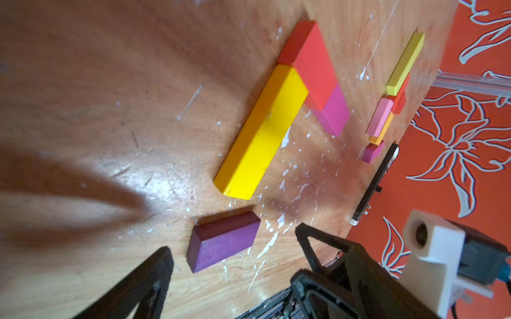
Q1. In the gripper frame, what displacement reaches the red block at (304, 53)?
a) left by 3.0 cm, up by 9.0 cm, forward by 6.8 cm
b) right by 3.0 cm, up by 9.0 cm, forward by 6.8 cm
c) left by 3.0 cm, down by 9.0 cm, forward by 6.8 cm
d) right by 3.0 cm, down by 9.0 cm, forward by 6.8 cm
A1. b) right by 3.0 cm, up by 9.0 cm, forward by 6.8 cm

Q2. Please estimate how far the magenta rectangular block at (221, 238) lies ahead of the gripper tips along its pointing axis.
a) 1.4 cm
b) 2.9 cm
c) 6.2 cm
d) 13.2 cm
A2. b) 2.9 cm

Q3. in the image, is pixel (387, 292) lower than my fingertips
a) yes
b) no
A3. a) yes

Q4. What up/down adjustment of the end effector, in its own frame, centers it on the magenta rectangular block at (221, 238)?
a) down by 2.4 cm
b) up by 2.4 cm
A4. a) down by 2.4 cm

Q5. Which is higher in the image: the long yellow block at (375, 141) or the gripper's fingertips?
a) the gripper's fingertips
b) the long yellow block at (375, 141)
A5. b) the long yellow block at (375, 141)

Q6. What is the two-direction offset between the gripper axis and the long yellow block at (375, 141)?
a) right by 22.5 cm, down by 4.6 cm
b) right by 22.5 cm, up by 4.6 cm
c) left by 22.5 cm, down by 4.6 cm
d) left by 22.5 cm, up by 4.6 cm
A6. a) right by 22.5 cm, down by 4.6 cm

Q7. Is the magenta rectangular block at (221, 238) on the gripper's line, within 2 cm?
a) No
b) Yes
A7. a) No

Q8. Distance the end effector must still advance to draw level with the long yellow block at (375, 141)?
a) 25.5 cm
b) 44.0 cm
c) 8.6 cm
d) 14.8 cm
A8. a) 25.5 cm

